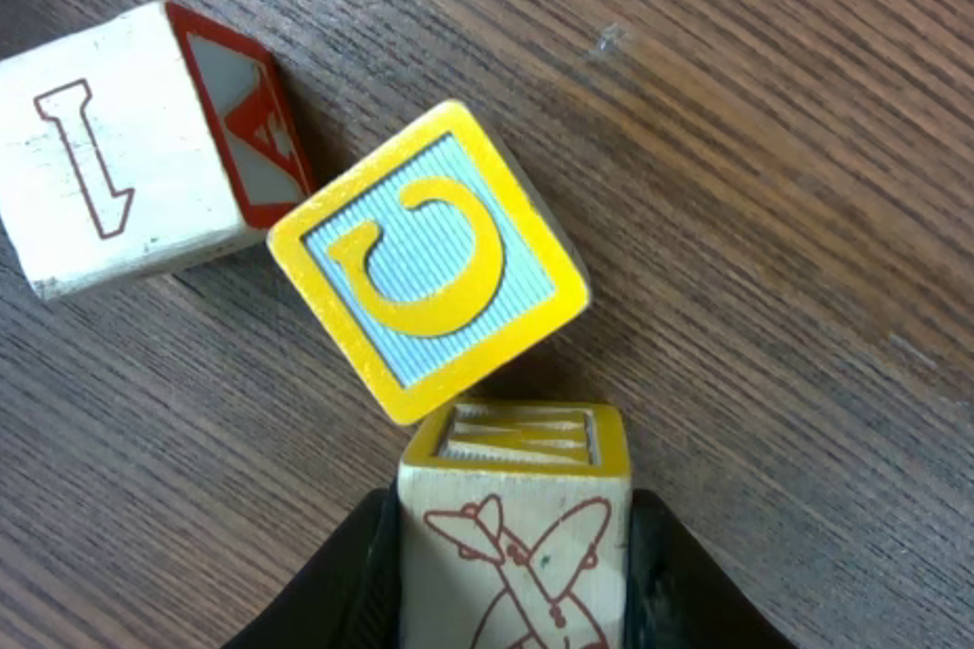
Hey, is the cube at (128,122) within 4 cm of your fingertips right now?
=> no
